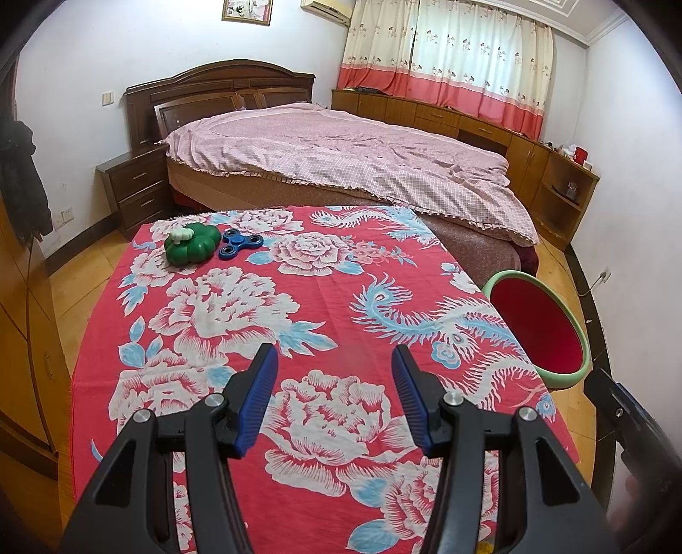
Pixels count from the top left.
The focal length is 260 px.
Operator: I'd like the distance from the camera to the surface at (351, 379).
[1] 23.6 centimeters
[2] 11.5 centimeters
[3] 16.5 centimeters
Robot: [1] 23.6 centimeters
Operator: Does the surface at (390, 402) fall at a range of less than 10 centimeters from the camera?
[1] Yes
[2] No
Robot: [2] No
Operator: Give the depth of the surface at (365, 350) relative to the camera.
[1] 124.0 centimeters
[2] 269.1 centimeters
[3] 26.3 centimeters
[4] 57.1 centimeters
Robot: [3] 26.3 centimeters
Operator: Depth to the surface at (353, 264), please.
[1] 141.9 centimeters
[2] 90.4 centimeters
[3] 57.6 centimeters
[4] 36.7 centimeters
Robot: [4] 36.7 centimeters
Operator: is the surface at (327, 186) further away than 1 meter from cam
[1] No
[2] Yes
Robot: [1] No
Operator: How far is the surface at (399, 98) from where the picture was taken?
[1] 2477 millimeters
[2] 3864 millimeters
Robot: [1] 2477 millimeters
